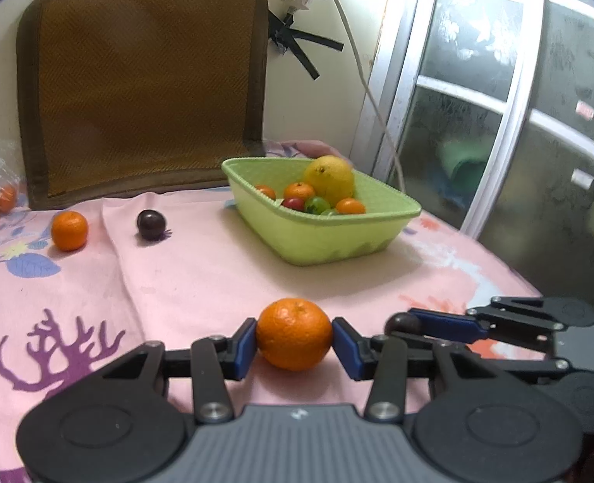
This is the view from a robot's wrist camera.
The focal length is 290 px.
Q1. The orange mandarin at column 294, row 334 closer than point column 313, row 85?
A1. yes

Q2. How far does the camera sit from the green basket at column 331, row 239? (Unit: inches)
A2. I'd estimate 8.7in.

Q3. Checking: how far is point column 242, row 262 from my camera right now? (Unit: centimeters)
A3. I'd estimate 22.7cm.

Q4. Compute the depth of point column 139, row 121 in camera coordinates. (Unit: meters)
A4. Roughly 0.329m from the viewpoint.

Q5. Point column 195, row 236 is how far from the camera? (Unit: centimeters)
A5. Estimated at 24.8cm.

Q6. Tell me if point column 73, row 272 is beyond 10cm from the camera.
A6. yes

